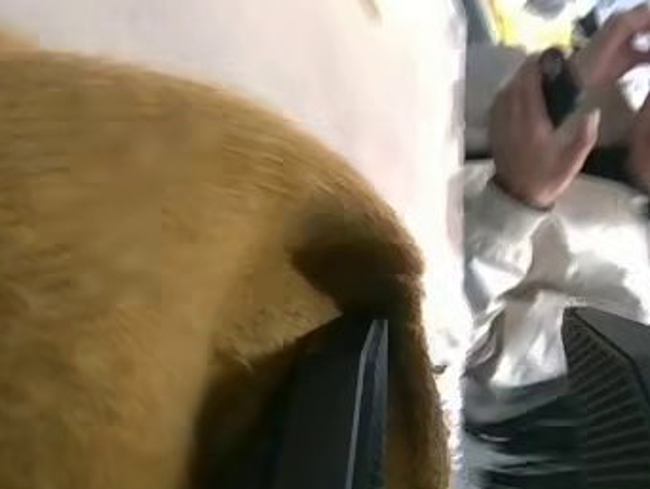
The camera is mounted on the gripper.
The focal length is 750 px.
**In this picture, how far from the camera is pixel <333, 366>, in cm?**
8 cm.

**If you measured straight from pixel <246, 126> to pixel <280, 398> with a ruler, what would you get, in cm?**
3 cm.

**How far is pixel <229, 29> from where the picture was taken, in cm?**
19 cm.

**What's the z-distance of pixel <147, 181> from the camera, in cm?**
7 cm.

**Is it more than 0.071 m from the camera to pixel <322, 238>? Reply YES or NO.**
YES.

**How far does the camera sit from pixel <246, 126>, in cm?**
7 cm.

